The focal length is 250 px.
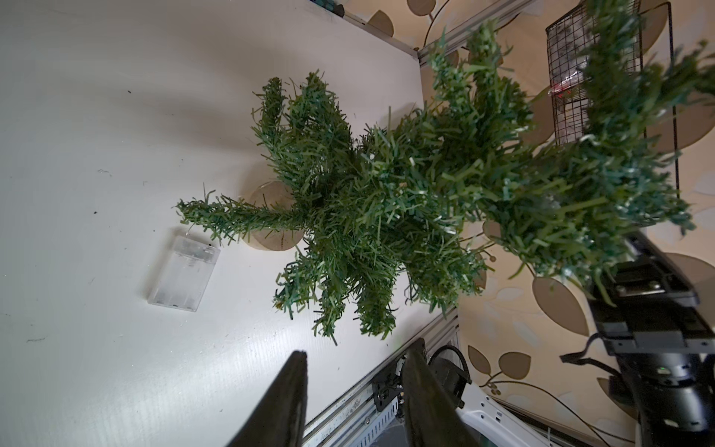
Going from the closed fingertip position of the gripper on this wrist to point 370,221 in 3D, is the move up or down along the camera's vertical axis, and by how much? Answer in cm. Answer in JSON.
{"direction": "up", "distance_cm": 5.1}

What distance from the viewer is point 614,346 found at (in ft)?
0.75

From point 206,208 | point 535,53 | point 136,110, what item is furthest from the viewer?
point 535,53

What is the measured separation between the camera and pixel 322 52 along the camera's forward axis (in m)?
0.48

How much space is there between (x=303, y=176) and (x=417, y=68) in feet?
2.12

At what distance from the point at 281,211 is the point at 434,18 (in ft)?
2.13

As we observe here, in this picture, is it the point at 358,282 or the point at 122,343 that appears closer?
the point at 358,282

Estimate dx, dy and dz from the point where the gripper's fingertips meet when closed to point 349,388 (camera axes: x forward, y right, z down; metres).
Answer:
(0.396, -0.014, 0.254)

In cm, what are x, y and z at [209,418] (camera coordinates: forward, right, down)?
(32.6, -19.3, 23.9)

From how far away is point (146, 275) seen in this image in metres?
0.29

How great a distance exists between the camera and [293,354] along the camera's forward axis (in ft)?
0.30

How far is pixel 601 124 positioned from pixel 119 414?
1.518 feet

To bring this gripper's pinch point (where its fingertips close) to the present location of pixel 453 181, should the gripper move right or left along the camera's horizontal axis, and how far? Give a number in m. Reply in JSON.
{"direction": "right", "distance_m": 0.050}

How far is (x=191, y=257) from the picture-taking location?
315 millimetres

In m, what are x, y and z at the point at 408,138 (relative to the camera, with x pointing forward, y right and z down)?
(0.151, 0.031, -0.048)

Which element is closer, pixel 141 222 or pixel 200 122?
pixel 141 222

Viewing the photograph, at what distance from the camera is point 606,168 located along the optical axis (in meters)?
0.12

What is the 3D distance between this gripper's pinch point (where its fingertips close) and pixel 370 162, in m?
0.11

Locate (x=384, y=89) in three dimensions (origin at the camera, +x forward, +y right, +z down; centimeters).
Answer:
(60.7, 6.7, -30.3)

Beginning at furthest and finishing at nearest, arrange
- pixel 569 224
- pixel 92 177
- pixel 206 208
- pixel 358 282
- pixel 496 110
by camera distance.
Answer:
pixel 92 177 → pixel 358 282 → pixel 206 208 → pixel 496 110 → pixel 569 224

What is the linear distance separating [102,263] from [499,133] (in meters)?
0.38

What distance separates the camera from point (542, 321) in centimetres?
65.2

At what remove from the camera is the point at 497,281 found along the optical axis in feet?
2.36

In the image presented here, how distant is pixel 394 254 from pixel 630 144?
0.464 feet

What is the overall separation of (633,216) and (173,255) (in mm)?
411

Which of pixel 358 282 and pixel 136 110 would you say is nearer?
pixel 358 282

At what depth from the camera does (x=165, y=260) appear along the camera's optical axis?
0.30 metres
